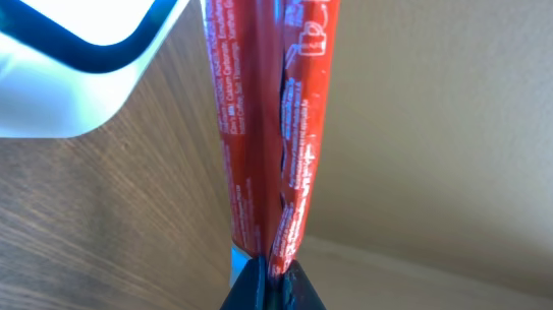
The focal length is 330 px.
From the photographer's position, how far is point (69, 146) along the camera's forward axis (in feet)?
0.498

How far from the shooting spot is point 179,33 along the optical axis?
8.53 inches

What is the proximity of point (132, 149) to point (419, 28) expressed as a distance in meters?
0.241

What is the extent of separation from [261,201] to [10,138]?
108 millimetres

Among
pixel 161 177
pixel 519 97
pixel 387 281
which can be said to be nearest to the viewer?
pixel 161 177

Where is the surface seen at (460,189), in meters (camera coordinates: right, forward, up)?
(0.241, 0.432, -0.045)

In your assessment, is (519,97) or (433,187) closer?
(519,97)

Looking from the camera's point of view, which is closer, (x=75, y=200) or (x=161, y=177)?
(x=75, y=200)

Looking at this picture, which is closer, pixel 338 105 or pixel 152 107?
pixel 152 107

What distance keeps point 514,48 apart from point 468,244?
37.9cm

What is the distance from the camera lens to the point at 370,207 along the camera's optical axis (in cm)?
52.2

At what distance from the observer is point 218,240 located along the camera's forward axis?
0.369 meters

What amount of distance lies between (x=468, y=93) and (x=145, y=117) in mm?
287

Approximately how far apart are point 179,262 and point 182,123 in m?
0.126

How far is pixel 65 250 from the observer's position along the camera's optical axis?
16.1 centimetres

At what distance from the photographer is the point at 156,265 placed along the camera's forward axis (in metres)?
0.249

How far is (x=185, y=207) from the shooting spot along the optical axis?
27.5 centimetres

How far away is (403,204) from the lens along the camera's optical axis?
1.619 feet

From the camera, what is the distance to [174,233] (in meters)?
0.265

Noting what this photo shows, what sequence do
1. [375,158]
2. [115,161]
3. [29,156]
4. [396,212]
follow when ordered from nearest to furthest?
[29,156] → [115,161] → [375,158] → [396,212]

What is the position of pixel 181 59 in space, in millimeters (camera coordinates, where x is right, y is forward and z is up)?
(-65, 224, 65)

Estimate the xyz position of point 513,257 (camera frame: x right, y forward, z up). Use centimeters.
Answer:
(39.0, 54.1, -16.9)

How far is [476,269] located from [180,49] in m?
0.649
